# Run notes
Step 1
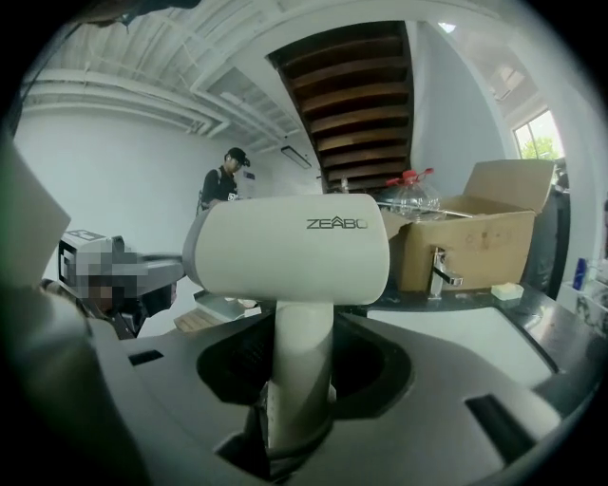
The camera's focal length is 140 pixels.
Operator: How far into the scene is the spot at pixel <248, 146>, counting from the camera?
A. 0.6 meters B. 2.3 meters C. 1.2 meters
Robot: B.
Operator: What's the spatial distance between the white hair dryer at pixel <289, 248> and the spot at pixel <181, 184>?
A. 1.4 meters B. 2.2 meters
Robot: B.
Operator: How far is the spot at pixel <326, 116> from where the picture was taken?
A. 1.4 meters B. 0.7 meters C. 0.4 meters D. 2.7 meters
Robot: A.
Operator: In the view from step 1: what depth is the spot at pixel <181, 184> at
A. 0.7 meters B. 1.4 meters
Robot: B.
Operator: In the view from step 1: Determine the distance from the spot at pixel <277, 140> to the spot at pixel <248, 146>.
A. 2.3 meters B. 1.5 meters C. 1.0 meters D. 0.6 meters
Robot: D.
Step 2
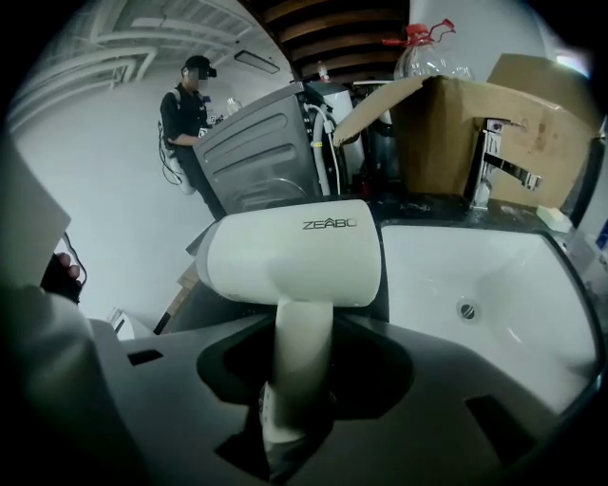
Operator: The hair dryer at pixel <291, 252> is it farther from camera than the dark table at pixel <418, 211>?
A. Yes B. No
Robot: B.
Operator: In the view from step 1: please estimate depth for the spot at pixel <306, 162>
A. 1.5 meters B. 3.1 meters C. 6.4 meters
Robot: B.
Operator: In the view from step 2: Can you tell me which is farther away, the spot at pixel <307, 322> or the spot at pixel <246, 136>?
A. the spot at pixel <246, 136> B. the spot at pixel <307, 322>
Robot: A.
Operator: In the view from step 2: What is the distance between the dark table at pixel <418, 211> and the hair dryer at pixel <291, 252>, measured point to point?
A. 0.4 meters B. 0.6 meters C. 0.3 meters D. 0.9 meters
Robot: C.
